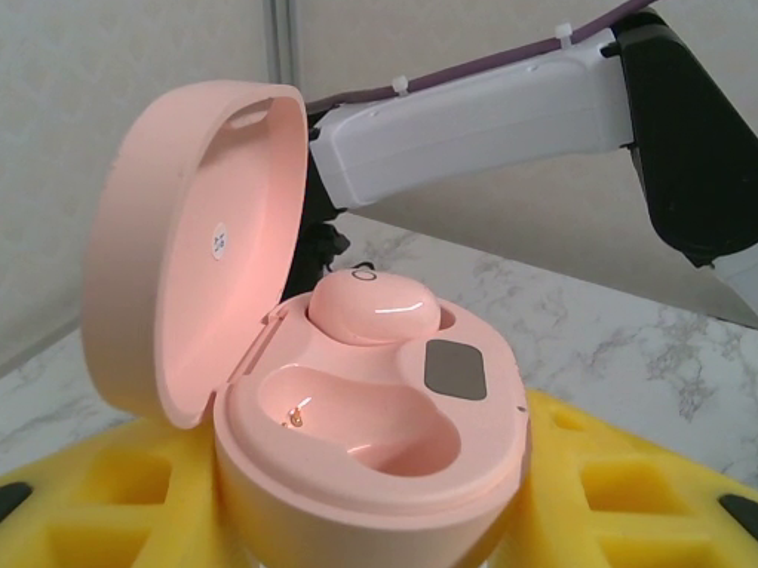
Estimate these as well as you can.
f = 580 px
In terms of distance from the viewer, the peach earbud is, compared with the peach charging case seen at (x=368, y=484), farther.
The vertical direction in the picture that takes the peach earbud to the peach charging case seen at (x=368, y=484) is down.
